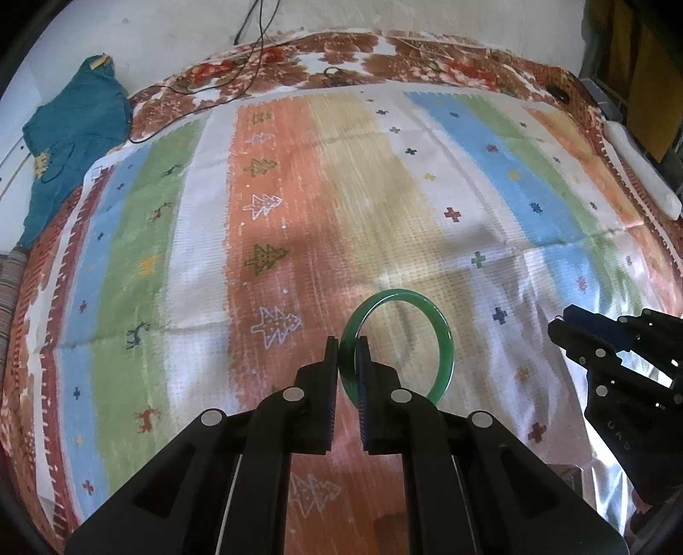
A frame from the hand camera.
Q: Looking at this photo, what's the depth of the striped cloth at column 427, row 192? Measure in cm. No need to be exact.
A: About 27 cm from the camera.
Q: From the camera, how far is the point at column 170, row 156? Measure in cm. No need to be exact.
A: Maybe 32 cm.
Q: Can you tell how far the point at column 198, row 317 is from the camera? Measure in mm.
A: Close to 203 mm.
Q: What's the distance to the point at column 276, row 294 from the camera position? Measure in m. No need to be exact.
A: It's roughly 0.22 m from the lens.
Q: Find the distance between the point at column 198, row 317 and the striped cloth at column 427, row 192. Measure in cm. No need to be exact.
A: I'd say 26 cm.
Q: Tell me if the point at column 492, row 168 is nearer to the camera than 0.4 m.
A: yes
